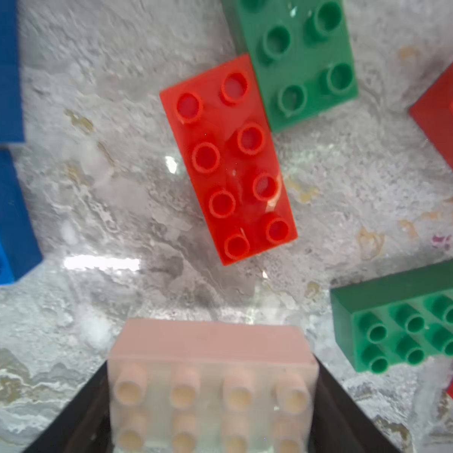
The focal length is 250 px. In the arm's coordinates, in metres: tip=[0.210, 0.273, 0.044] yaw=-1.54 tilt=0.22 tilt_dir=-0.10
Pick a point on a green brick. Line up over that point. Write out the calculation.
Green brick: pixel (412, 315)
Spot straight below the gripper: (209, 367)
Error right in the picture ~ 0.084 m
Error up in the picture ~ 0.012 m
Picture right, in the arm's axes = (cos(yaw), sin(yaw)) = (cos(-1.54), sin(-1.54)) = (0.031, -1.000)
Picture up, in the arm's axes = (-sin(yaw), cos(yaw)) = (1.000, 0.031)
Move = error right * picture right + error up * picture up = 0.084 * (0.031, -1.000) + 0.012 * (1.000, 0.031) = (0.015, -0.084) m
Goal = tip + move = (0.210, 0.273) + (0.015, -0.084) = (0.225, 0.189) m
Length of the move = sqrt(0.015**2 + (-0.084)**2) = 0.085 m
Lined up already (within 0.02 m)? 0.085 >= 0.02, so no
